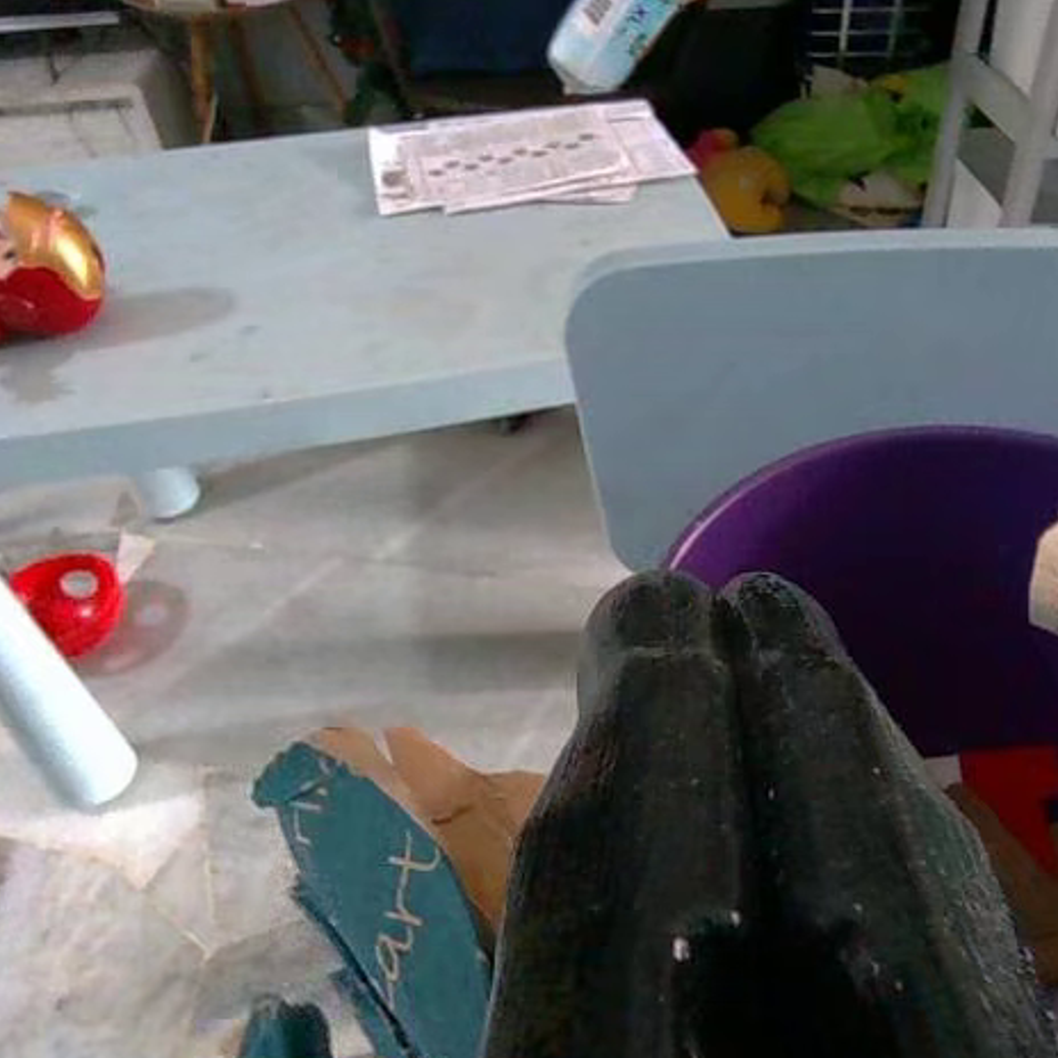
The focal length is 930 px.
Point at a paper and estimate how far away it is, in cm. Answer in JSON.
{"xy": [550, 156], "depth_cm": 92.9}
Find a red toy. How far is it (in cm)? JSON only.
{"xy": [69, 591], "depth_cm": 110.3}
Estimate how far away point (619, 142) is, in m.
0.945
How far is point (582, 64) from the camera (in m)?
1.196
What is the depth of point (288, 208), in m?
0.877
